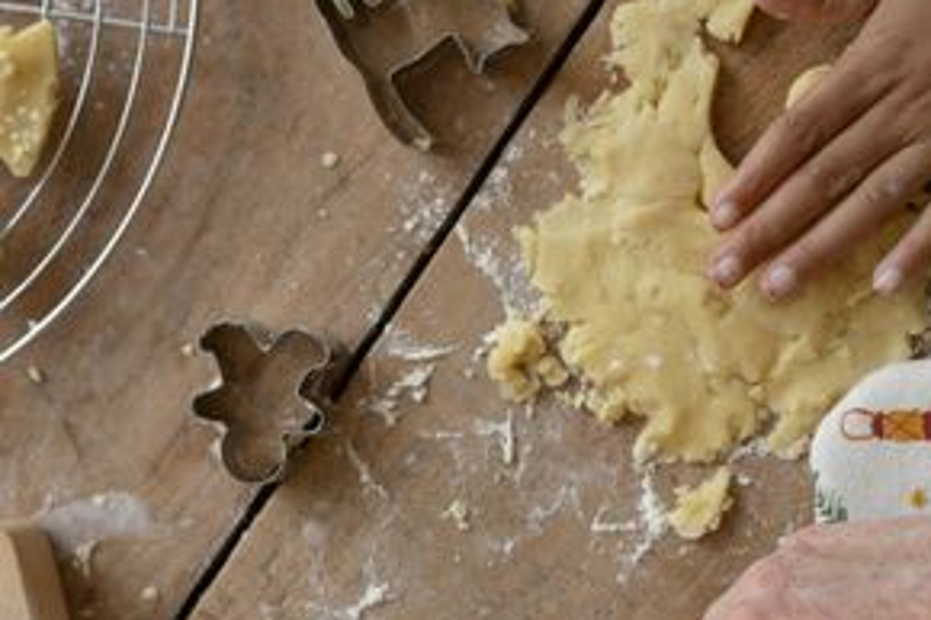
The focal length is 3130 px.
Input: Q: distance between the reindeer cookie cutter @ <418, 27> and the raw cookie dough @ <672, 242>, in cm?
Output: I get 10.8 cm.
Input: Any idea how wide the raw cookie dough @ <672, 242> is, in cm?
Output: It measures about 14.3 cm.
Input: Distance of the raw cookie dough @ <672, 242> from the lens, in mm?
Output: Somewhere near 993 mm.
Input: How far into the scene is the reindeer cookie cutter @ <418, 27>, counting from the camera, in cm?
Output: The camera is 100.3 cm from the reindeer cookie cutter @ <418, 27>.
